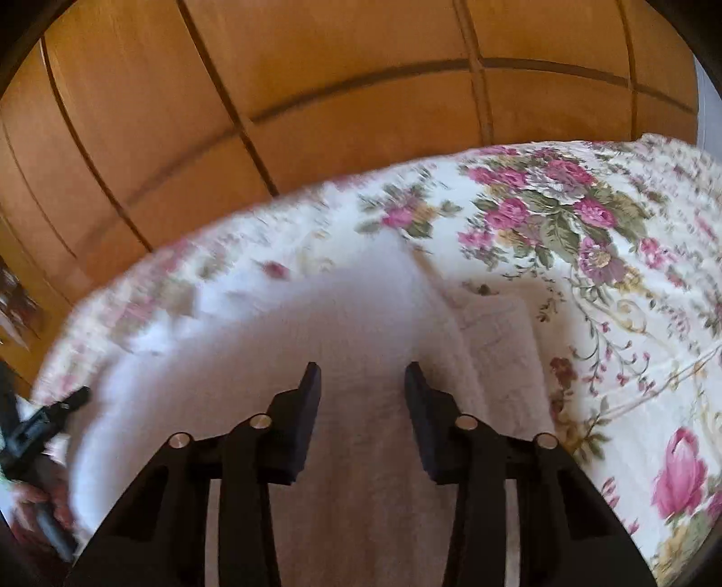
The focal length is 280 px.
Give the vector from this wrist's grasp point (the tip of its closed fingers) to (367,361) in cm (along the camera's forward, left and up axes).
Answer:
(3.0, -0.3, 0.2)

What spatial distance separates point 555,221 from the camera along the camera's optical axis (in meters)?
0.200

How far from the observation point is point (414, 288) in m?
0.188

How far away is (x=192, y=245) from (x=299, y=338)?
1.133ft

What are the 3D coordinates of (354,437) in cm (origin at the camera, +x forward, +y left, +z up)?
(13.4, 0.3, -7.1)

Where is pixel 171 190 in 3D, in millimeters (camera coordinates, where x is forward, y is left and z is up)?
(432, 384, 226)

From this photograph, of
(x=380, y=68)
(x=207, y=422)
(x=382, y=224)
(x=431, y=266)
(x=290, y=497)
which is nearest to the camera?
(x=290, y=497)

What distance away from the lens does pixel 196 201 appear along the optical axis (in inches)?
18.04

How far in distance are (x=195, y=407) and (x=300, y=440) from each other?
14.1 cm

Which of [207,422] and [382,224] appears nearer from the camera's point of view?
[207,422]

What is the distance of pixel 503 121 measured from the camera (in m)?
0.338

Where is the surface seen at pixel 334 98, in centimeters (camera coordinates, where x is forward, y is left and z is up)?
(33.3, 4.0, 30.6)

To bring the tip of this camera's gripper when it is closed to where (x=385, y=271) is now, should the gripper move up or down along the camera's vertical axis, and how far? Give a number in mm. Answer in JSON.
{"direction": "up", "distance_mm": 59}

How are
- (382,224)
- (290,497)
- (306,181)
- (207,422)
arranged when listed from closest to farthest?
(290,497) < (207,422) < (382,224) < (306,181)

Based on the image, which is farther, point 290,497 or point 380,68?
point 380,68

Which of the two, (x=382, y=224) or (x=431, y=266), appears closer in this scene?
(x=431, y=266)

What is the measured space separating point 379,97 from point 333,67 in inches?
3.33

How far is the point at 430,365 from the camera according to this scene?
146mm

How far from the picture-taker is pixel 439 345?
0.154 metres

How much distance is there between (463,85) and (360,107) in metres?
0.165

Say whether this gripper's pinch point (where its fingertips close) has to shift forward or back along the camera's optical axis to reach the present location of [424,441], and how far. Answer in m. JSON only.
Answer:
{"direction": "back", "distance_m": 0.052}

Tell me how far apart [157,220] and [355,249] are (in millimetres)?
531

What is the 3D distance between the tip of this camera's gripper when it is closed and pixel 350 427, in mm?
32

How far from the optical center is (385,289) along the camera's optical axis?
0.195m

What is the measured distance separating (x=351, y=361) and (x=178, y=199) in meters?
0.529

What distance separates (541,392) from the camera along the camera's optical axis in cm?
11.6

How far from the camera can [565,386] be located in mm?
115
